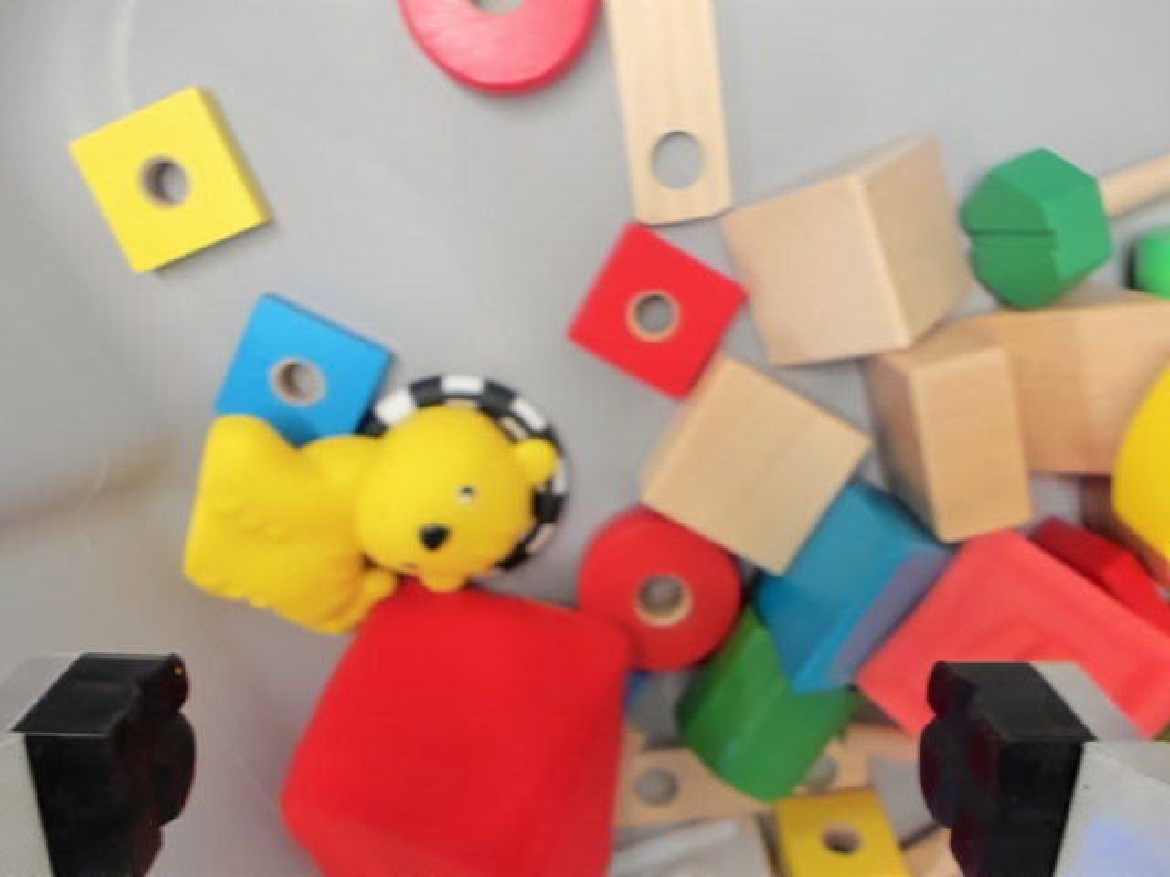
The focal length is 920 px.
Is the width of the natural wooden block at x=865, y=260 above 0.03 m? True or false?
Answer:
True
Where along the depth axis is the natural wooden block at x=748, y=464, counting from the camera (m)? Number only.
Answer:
0.241
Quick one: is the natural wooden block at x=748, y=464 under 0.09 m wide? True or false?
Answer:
True
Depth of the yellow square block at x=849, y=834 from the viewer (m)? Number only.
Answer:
0.273
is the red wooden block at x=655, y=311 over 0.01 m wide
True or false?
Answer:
True
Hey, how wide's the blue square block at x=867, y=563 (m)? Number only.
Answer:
0.031
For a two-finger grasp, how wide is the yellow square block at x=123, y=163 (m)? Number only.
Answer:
0.037
